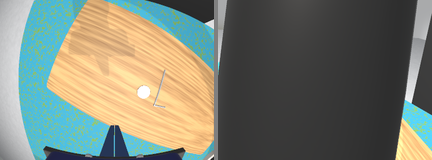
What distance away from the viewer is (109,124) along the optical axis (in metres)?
0.203

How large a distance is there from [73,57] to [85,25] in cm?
6.5

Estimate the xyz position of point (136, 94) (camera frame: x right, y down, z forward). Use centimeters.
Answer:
(5.3, 2.7, 18.6)

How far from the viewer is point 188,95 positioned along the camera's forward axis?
0.171 meters

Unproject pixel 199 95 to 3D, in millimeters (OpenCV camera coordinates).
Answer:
(197, 36, 167)

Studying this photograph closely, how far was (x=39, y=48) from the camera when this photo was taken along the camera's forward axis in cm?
20.1

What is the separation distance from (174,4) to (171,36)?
2.024 feet

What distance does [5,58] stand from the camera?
3.292ft

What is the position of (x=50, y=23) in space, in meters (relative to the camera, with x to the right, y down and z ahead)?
(-0.126, -0.121, 0.189)

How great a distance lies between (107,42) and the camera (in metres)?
0.179

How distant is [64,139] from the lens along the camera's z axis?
231 mm

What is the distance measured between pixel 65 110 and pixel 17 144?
2359mm

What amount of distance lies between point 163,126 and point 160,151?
0.274 ft

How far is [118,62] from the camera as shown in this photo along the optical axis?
182 mm

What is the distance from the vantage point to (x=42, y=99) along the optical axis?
22.0 cm

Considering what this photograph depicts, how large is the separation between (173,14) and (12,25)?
5.703 feet

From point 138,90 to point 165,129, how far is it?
114mm

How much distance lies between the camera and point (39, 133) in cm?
24.5
